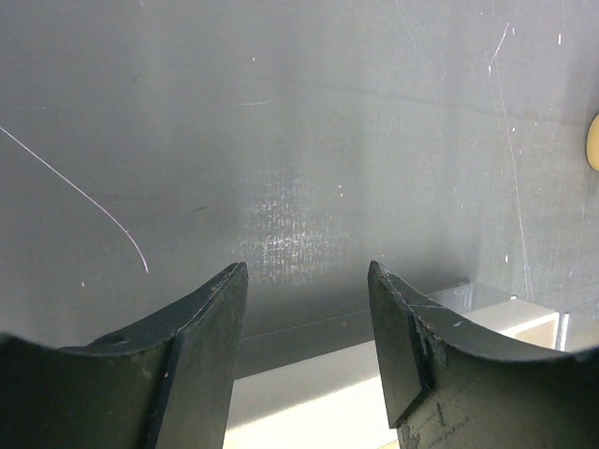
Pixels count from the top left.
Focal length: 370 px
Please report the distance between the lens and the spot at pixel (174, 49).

16.5 centimetres.

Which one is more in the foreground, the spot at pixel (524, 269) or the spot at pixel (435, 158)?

The spot at pixel (435, 158).

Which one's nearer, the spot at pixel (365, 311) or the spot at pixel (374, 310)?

The spot at pixel (374, 310).

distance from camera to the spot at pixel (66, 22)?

14.5 centimetres.

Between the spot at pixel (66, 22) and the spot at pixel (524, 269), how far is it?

36.3 centimetres.

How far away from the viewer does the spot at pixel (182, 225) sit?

17.8 centimetres.

